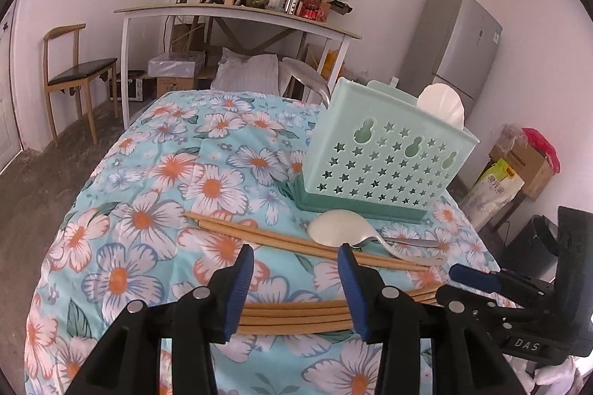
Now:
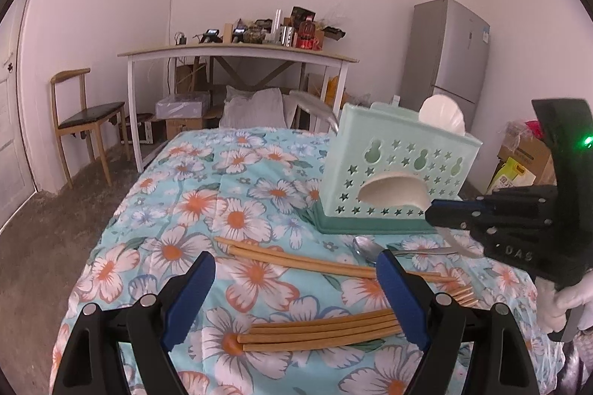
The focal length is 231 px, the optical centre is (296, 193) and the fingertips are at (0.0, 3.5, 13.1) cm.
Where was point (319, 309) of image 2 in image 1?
[289, 292]
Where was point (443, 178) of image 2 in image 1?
[433, 169]
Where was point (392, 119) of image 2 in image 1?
[388, 100]
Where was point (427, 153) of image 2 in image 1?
[421, 142]
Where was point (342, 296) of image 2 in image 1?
[314, 279]
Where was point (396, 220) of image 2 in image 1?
[379, 204]
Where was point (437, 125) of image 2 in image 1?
[435, 114]
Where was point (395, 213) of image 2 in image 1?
[378, 198]
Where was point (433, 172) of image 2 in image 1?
[424, 162]
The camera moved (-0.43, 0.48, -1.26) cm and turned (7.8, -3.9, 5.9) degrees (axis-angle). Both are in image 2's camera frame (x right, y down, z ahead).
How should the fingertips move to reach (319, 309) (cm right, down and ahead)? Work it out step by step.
Match in image 1: (289, 292)
Lens distortion: too large to triangulate
Depth ≈ 16.2 cm
Right of the camera ≈ 1.8 cm
Down from the camera ≈ 9.0 cm
Offset = (right, down, depth) − fingertips = (1.8, 9.0, 16.2) − (0.0, 3.5, 13.1) = (1.8, 5.5, 3.1) cm
Between the fingers? no
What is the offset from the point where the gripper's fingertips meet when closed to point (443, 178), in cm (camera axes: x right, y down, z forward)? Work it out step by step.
Match in image 1: (433, 169)
Lens distortion: too large to triangulate
Depth ≈ 22.9 cm
Right of the camera ≈ 17.1 cm
Down from the camera ≈ -1.8 cm
Offset = (right, down, depth) − fingertips = (17.1, -1.8, 22.9) − (0.0, 3.5, 13.1) = (17.1, -5.3, 9.8) cm
Between the fingers? no
